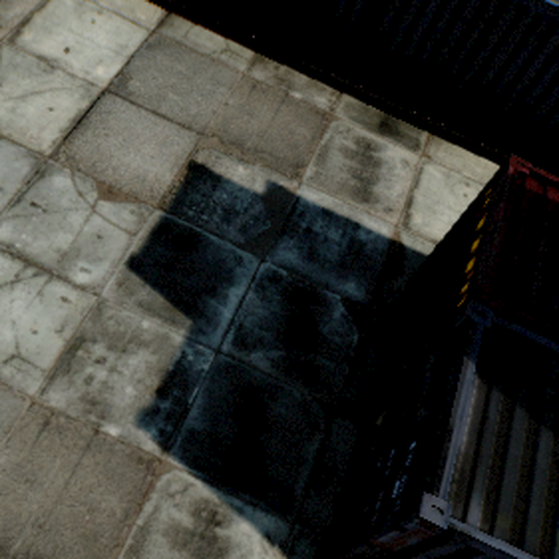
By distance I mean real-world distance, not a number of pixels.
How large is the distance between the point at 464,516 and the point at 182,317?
5.15 meters

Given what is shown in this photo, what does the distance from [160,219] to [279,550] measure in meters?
5.50

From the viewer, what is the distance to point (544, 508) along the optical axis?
6.10 metres

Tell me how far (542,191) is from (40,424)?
7.21 m

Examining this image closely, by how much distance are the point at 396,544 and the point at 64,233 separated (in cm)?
666

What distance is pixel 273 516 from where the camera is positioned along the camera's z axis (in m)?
8.17

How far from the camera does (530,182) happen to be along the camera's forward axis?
29.0 feet

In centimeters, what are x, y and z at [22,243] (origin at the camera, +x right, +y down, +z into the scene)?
(-391, -51, 946)

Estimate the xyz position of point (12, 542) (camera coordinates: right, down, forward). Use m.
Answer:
(-3.20, 3.15, 7.04)

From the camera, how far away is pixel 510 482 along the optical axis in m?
6.14

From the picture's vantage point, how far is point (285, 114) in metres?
12.8

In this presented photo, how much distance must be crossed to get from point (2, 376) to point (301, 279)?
4896mm

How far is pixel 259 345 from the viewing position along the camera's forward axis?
9.64 metres

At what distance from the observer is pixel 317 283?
10.6 meters

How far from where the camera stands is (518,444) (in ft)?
21.0

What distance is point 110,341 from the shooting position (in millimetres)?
8950

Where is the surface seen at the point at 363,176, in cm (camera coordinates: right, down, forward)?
(150, -185, 1243)
